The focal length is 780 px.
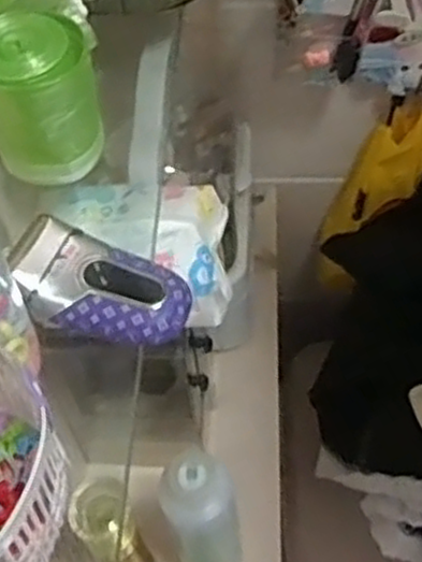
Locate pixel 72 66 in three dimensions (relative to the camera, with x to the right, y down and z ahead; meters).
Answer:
(-0.092, -0.142, 0.503)

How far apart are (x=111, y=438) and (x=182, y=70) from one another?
0.411m

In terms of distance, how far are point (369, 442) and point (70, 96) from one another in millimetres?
518

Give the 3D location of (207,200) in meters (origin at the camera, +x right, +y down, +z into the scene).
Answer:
(-0.003, -0.070, 0.672)

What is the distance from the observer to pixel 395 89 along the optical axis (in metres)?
0.880

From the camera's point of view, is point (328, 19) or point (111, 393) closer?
point (328, 19)

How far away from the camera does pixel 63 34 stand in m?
0.502

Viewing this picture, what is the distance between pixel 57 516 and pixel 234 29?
0.622 m

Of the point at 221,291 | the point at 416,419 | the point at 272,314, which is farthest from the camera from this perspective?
the point at 272,314

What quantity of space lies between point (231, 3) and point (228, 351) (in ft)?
1.273

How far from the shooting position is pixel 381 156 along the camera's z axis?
3.037 feet

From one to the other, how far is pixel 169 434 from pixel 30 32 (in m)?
0.467

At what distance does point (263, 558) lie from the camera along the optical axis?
0.813 metres

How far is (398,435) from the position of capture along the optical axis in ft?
2.708

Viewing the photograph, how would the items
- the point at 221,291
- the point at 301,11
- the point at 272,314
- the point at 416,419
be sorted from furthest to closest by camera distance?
the point at 272,314, the point at 416,419, the point at 301,11, the point at 221,291

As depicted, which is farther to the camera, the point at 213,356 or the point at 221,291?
the point at 213,356

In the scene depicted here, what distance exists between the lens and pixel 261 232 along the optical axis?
0.981 m

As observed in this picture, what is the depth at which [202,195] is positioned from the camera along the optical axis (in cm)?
67.1

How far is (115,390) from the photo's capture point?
819 millimetres

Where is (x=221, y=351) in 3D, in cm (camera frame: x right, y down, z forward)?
(1.2, 7.6, 87.8)

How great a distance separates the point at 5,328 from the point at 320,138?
0.643 meters

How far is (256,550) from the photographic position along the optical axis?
0.809 m
